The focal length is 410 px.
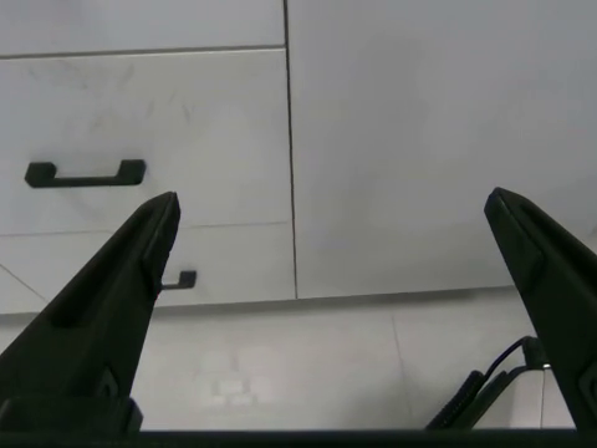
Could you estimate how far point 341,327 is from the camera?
0.723 m

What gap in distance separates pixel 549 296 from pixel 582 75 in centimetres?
31.9

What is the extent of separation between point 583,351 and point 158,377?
27.59 inches

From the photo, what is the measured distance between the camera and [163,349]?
707 mm

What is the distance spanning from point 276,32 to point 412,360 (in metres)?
0.580

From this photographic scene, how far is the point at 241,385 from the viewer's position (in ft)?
2.193

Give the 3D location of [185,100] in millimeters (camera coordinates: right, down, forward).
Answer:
(-90, -99, 328)

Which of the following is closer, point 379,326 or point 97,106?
point 97,106

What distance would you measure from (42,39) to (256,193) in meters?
0.216

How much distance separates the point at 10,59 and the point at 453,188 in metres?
0.407

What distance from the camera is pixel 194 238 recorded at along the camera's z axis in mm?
484

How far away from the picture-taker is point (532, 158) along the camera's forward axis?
1.329 feet

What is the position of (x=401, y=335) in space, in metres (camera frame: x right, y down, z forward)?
(0.180, 0.196, 0.711)

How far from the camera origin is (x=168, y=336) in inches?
28.36

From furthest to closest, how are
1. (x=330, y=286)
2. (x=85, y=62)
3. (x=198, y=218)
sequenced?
1. (x=330, y=286)
2. (x=198, y=218)
3. (x=85, y=62)

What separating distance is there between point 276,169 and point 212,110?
0.292 feet

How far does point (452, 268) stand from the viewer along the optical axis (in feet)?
1.922

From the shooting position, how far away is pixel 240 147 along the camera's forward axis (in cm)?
37.2

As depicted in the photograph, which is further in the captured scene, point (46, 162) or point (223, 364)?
point (223, 364)

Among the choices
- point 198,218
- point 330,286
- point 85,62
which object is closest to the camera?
point 85,62

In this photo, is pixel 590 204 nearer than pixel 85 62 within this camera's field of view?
No

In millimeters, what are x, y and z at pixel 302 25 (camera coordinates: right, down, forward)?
(3, -138, 284)

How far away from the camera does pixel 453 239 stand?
52.1 cm
